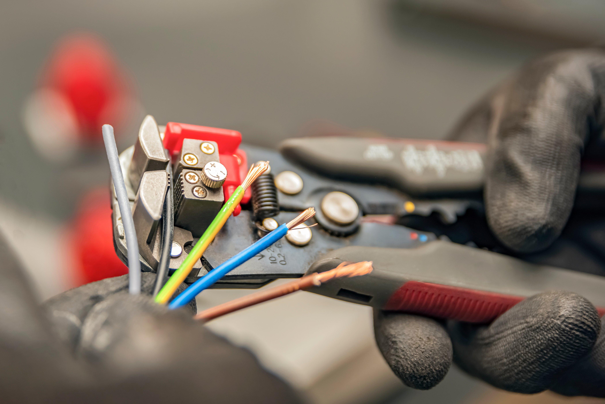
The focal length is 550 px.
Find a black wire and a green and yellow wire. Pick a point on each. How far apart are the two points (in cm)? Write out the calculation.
Black wire: pixel (165, 239), depth: about 15.1 cm
Green and yellow wire: pixel (209, 235), depth: about 15.0 cm
Difference across the image: about 1.2 cm
Depth difference = 15.1 - 15.0 = 0.1 cm
Total distance = sqrt(difference across the image^2 + depth difference^2) = sqrt(1.2^2 + 0.1^2) = 1.2 cm
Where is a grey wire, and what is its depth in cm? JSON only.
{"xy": [124, 211], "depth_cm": 14.2}
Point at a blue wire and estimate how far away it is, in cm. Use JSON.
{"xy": [227, 268], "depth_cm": 14.8}
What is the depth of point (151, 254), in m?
0.156
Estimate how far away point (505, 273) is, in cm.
20.0
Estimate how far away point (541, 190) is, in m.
0.206
